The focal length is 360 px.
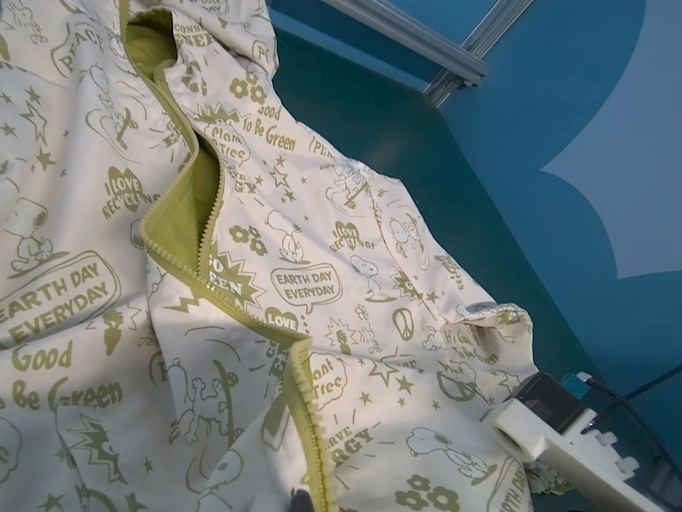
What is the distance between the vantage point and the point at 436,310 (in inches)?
14.76

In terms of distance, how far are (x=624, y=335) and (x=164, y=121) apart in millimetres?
720

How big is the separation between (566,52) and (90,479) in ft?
2.77

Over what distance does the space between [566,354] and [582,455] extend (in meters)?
0.41

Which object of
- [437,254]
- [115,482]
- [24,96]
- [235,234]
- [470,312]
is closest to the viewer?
[115,482]

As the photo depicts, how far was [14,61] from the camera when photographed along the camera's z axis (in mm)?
213

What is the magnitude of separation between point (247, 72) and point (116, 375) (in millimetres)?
280

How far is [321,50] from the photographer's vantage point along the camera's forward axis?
2.012 feet

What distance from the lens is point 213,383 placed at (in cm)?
17.6

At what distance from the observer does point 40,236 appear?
172 mm

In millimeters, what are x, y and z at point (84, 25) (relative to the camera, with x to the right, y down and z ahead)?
(-191, -159, 262)

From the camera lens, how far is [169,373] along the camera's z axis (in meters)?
0.17

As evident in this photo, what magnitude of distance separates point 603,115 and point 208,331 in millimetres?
722

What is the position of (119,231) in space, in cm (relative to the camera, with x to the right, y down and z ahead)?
(-14.9, -1.5, 22.5)

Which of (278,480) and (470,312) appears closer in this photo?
(278,480)

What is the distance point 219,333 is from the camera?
0.19m

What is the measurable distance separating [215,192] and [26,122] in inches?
4.74

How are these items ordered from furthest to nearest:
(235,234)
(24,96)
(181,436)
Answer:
(235,234), (24,96), (181,436)

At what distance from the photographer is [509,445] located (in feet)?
0.78

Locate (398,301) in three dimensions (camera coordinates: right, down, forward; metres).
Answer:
(0.050, 0.043, 0.352)

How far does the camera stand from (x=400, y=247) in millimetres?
406

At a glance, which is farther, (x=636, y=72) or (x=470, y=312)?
(x=636, y=72)

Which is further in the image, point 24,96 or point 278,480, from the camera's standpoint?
point 24,96
